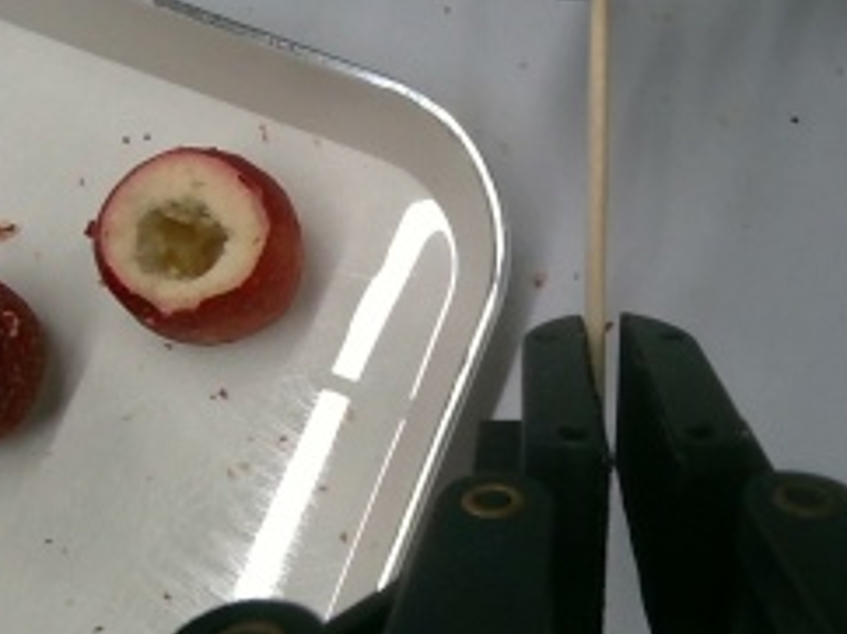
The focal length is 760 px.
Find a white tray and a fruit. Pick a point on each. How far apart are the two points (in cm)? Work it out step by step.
White tray: pixel (208, 478), depth ≈ 12.9 cm
Fruit: pixel (197, 246), depth ≈ 11.8 cm
Offset across the image ≈ 3.8 cm
Depth offset = 12.9 - 11.8 = 1.1 cm
Distance = √(offset across the image² + depth offset²) = √(3.8² + 1.1²) = 4.0 cm
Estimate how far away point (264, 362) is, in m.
0.132
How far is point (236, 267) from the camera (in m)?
0.114
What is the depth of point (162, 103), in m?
0.138
